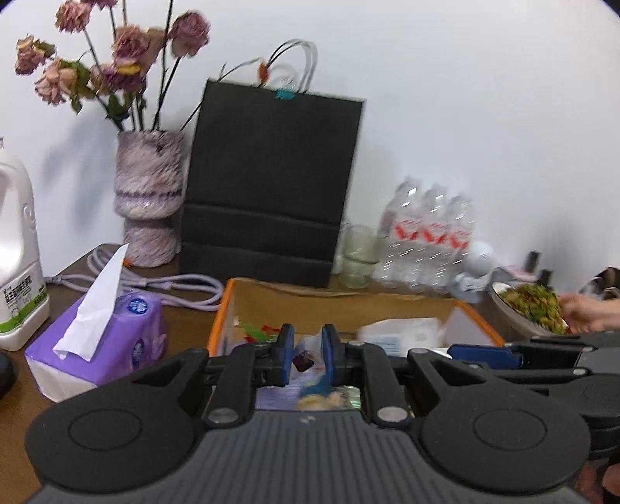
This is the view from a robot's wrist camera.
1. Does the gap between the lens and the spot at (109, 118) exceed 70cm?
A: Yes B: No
B
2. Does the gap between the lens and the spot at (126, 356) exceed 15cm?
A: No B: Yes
B
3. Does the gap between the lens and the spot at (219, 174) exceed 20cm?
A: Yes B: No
A
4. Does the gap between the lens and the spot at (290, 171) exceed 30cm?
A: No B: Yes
B
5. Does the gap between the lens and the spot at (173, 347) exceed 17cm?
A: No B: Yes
B
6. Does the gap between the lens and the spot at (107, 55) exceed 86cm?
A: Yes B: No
B
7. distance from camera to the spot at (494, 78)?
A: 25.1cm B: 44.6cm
B
